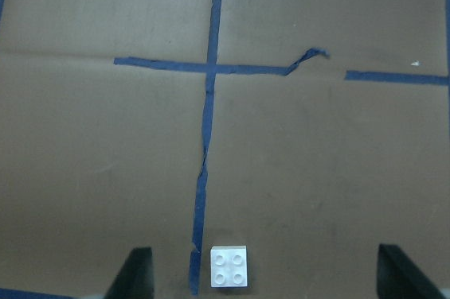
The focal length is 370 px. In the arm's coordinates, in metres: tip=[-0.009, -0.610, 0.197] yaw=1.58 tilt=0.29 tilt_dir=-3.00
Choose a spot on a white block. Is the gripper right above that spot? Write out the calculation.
White block: pixel (228, 258)
Going straight down, the gripper lands at: (258, 223)
Gap right in the picture ≈ -0.027 m
Gap up in the picture ≈ -0.028 m
Picture right, in the arm's axes = (cos(yaw), sin(yaw)) = (cos(1.58), sin(1.58)) = (-0.009, 1.000)
Picture up, in the arm's axes = (-sin(yaw), cos(yaw)) = (-1.000, -0.009)
Move = gap right · picture right + gap up · picture up = -0.027 · (-0.009, 1.000) + (-0.028) · (-1.000, -0.009) = (0.028, -0.027) m
Goal = tip + move = (-0.009, -0.610) + (0.028, -0.027) = (0.019, -0.637) m
Length of the move = √(0.028² + (-0.027)²) = 0.039 m
Lined up (within 0.02 m)? 0.039 ≥ 0.02, so no
